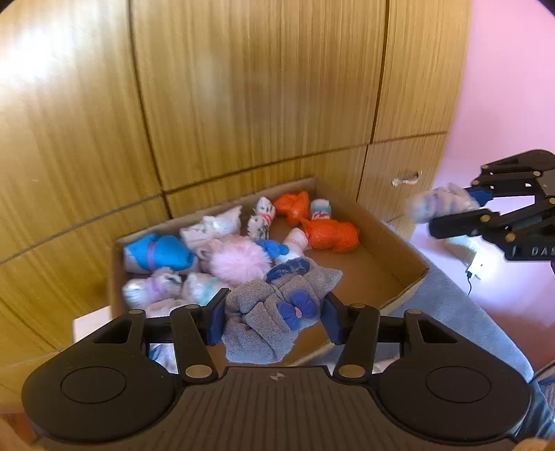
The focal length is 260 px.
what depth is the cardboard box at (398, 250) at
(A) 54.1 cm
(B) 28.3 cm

B

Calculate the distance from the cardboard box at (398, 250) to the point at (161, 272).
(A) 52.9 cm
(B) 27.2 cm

B

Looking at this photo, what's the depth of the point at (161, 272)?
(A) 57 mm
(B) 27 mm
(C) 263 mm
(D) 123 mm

C

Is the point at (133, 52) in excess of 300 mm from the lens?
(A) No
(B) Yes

A

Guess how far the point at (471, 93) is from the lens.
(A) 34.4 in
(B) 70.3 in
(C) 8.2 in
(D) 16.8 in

D

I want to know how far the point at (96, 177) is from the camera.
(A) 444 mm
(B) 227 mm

B

